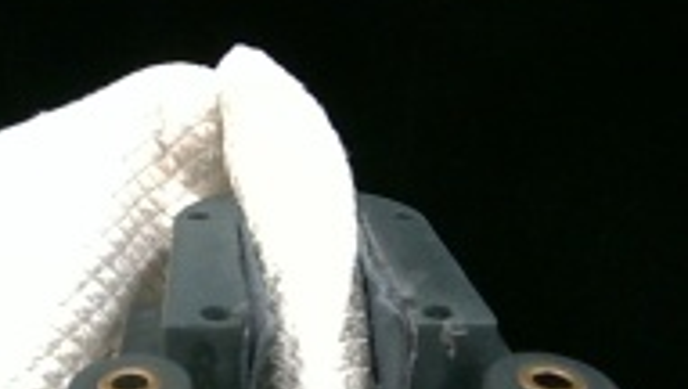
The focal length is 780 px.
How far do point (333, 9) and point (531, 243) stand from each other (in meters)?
0.40

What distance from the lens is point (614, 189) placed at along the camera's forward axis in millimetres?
1020

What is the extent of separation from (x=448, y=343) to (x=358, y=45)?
94.8 centimetres

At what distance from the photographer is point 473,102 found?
100.9 centimetres

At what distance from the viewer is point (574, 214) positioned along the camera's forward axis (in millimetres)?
1047

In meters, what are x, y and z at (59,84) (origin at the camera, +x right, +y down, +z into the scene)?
(-0.428, -0.166, 1.130)

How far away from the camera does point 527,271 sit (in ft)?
3.62

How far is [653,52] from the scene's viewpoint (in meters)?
0.94

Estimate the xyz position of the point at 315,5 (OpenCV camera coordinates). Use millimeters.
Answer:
(-39, -238, 993)

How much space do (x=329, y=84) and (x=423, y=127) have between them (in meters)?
0.13

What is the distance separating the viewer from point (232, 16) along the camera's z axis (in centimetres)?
102.2

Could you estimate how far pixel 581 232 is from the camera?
105.6cm

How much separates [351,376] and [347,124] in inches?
38.51

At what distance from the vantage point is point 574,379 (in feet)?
0.25

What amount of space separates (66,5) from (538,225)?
28.02 inches

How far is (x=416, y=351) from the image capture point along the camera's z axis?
7.9cm

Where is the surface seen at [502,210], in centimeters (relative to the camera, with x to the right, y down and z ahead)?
(20.3, 2.2, 106.7)
